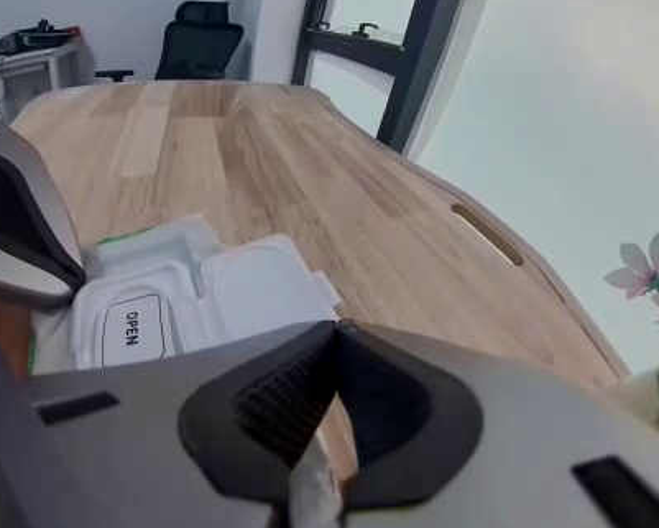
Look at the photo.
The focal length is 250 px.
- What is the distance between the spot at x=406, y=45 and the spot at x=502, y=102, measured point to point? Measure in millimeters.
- 336 mm.
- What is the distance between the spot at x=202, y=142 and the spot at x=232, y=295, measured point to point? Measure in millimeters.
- 279 mm.
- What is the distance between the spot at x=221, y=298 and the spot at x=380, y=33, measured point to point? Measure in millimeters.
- 1119 mm.
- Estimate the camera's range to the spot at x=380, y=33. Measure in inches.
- 27.8 in.
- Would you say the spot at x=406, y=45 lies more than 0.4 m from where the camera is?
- Yes.
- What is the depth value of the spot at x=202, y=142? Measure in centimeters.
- 29.5 cm.
